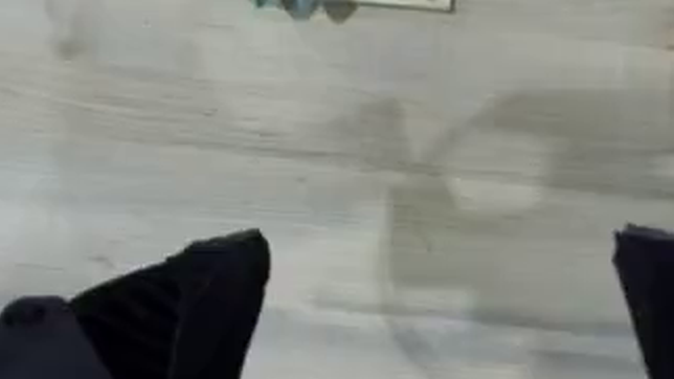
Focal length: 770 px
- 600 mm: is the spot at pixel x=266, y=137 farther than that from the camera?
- no
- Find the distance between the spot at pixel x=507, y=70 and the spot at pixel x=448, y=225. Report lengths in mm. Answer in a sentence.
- The distance separating the spot at pixel x=507, y=70 and the spot at pixel x=448, y=225 is roughly 102 mm.
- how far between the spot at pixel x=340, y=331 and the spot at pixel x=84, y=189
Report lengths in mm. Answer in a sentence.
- In the real scene, the spot at pixel x=340, y=331 and the spot at pixel x=84, y=189 are separated by 181 mm, point to point.
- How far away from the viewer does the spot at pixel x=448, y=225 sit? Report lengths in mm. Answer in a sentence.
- Along the camera's viewing axis, the spot at pixel x=448, y=225 is 468 mm out.
